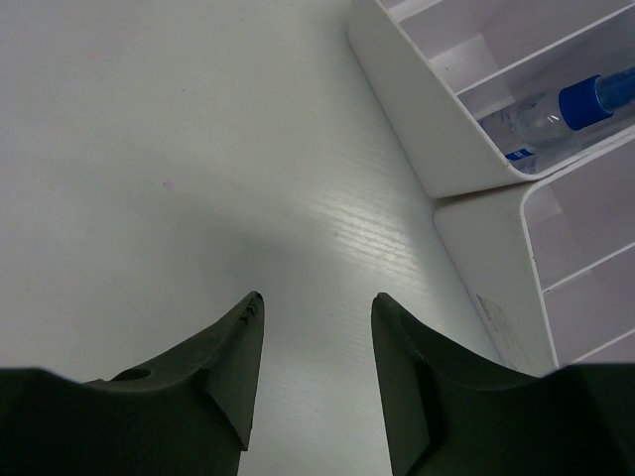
Q: Farther one, the white organiser at (x=437, y=159) or the spot at pixel (x=564, y=382)? Reply in plain English.
A: For the white organiser at (x=437, y=159) versus the spot at pixel (x=564, y=382), the deeper object is the white organiser at (x=437, y=159).
Q: Does the spot at pixel (x=458, y=23) or the spot at pixel (x=500, y=67) sit farther from the camera? Reply in plain English.
A: When the spot at pixel (x=458, y=23) and the spot at pixel (x=500, y=67) are compared by camera distance, the farther is the spot at pixel (x=500, y=67).
Q: Which lies at a shorter distance from the camera: the spot at pixel (x=413, y=70) or the spot at pixel (x=260, y=160)? Reply in plain English.
A: Looking at the spot at pixel (x=413, y=70) and the spot at pixel (x=260, y=160), what sits nearer the lens is the spot at pixel (x=413, y=70).
Q: What's the depth to the spot at pixel (x=189, y=298)? Reply in plain English.
A: Along the camera's viewing axis, the spot at pixel (x=189, y=298) is 28.6 cm out.
Q: What distance is the spot at pixel (x=253, y=366) from the camera at? Reply in plain English.
A: The distance from the camera to the spot at pixel (x=253, y=366) comes out to 12.3 cm.
Q: Find the real distance, not the image one, between the spot at pixel (x=189, y=298) and the white organiser at (x=437, y=159). Reply in plain English.
A: The actual distance between the spot at pixel (x=189, y=298) and the white organiser at (x=437, y=159) is close to 19.7 cm.
